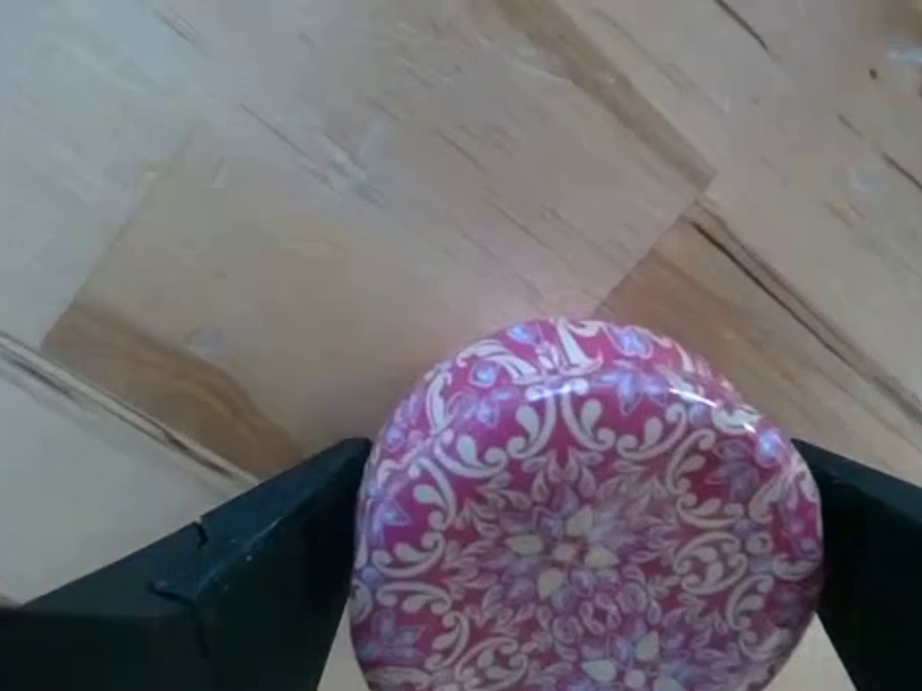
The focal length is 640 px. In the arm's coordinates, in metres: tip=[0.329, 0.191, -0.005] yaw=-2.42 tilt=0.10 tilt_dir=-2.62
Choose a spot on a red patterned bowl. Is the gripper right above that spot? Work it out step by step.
Red patterned bowl: pixel (590, 521)
Going straight down, the gripper lands at: (582, 461)
Error right in the image ≈ -0.005 m
Error up in the image ≈ 0.011 m (measured parallel to the ground, though from here the point appears below the landing spot)
Image right, in the arm's axes = (cos(yaw), sin(yaw)) = (cos(-2.42), sin(-2.42)) = (-0.751, -0.661)
Image up, in the arm's axes = (-sin(yaw), cos(yaw)) = (0.661, -0.751)
Move = error right × image right + error up × image up = -0.005 × (-0.751, -0.661) + 0.011 × (0.661, -0.751) = (0.011, -0.005) m
Goal = tip + move = (0.329, 0.191) + (0.011, -0.005) = (0.340, 0.186) m
Length of the move = √(0.011² + (-0.005)²) = 0.012 m
Lined up (within 0.02 m)? 0.012 < 0.02, so yes
